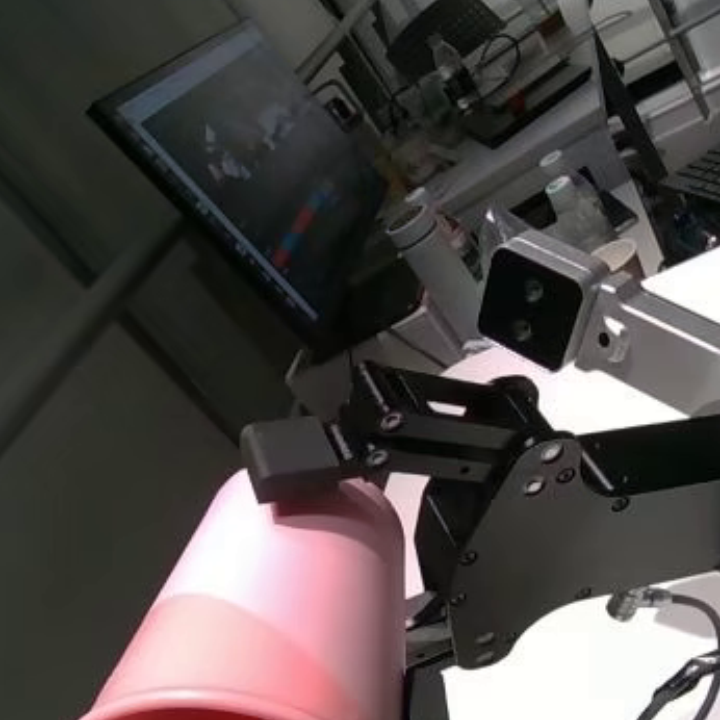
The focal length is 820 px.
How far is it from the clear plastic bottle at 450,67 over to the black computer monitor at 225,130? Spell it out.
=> one thousand forty-seven millimetres
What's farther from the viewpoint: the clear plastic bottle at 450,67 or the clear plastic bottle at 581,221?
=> the clear plastic bottle at 450,67
